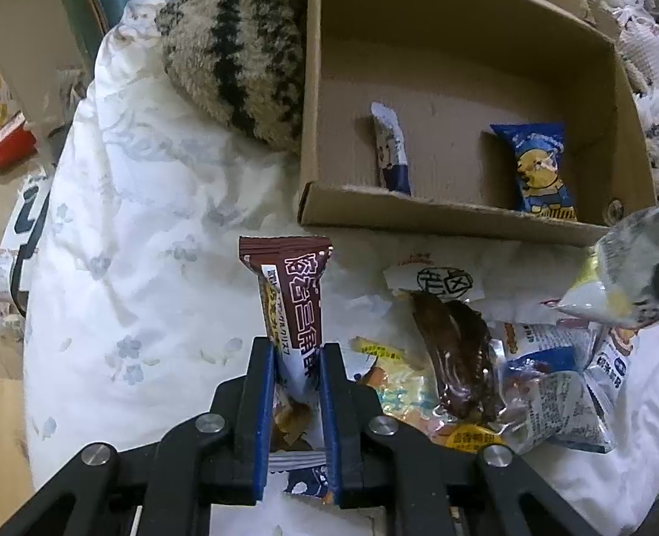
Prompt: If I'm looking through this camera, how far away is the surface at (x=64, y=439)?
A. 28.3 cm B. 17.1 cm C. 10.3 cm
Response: B

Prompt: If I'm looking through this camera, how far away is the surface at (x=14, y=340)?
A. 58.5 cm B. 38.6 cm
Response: A

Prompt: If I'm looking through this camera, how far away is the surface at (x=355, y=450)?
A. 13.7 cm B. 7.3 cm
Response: B

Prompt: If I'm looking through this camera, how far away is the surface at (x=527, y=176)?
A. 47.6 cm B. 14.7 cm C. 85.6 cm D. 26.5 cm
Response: D

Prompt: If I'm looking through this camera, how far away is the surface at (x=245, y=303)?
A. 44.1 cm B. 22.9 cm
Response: B

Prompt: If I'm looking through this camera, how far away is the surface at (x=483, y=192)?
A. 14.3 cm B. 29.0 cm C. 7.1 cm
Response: B

